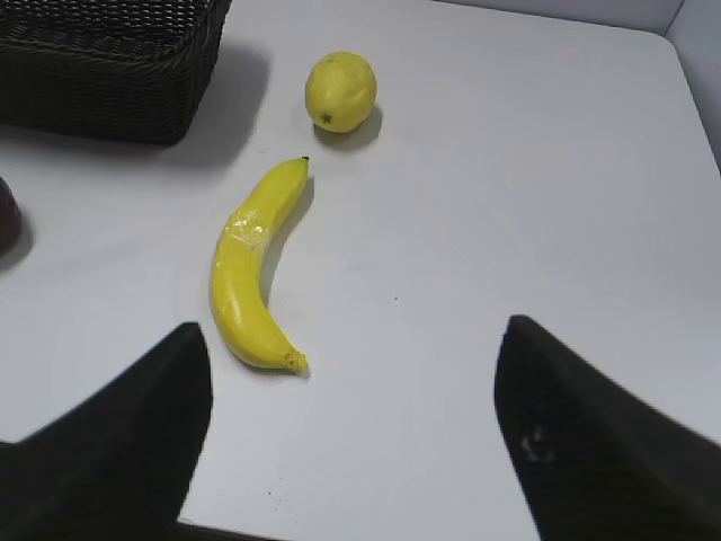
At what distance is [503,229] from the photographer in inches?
16.79

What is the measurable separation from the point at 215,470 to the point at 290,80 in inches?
13.98

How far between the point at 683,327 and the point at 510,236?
0.426 feet

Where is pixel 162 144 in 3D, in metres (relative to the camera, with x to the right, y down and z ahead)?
(-0.170, -0.089, 0.472)

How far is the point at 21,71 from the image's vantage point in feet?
1.344

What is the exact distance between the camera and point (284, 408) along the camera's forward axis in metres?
0.338

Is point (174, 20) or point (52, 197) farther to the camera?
point (174, 20)

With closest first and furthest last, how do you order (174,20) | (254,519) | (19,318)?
(254,519)
(19,318)
(174,20)

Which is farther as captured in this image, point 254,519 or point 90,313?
point 90,313

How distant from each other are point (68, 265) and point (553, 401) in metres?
0.392

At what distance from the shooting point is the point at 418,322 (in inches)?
14.78

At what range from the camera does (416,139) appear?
483 millimetres

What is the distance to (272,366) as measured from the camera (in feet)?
1.125

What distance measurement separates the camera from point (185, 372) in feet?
0.340

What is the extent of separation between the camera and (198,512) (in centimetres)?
30.3

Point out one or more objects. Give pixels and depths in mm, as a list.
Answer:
- lemon [343,90]: 454 mm
- banana [252,271]: 375 mm
- white table [541,204]: 443 mm

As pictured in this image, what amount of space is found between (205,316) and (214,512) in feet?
0.408

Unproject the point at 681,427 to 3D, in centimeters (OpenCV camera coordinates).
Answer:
(4.5, 2.5, 7.8)
